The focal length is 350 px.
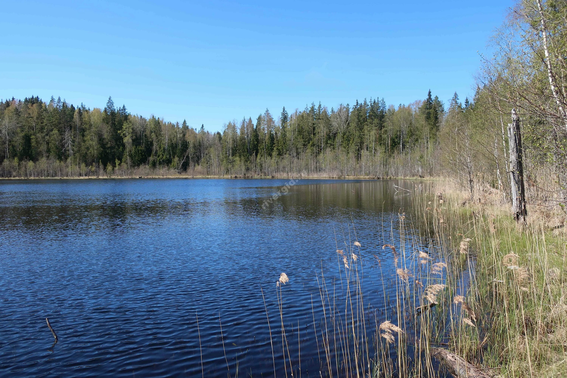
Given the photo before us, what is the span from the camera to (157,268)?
38.9 ft

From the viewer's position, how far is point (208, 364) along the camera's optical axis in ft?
19.8

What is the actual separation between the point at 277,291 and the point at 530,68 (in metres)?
8.80

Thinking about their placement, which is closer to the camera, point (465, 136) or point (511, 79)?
point (511, 79)

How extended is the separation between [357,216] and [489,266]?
483 inches

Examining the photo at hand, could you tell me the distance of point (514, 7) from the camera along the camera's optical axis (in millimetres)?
9172

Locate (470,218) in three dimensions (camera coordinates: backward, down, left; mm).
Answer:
(-17812, 1500, -9493)

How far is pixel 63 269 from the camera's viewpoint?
1162 cm

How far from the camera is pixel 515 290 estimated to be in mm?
7562

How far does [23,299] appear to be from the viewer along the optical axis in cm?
897

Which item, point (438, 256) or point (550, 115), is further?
point (438, 256)

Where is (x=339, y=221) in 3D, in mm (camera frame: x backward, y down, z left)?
(-21172, 1954, -3400)

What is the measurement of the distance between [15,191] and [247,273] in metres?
44.9

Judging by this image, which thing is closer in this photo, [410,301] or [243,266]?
[410,301]

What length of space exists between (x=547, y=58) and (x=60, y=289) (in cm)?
1226

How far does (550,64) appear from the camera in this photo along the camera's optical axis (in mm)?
6469

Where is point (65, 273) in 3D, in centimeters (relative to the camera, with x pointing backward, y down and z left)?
(-1115, 270, 691)

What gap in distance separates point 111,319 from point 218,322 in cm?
243

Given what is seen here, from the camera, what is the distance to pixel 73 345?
6.71 metres

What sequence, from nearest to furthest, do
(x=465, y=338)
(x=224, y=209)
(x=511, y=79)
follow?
1. (x=465, y=338)
2. (x=511, y=79)
3. (x=224, y=209)

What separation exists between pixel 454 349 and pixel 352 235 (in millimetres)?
10730

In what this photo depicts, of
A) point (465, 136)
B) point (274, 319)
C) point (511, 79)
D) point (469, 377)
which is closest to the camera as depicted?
point (469, 377)

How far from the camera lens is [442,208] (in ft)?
62.7
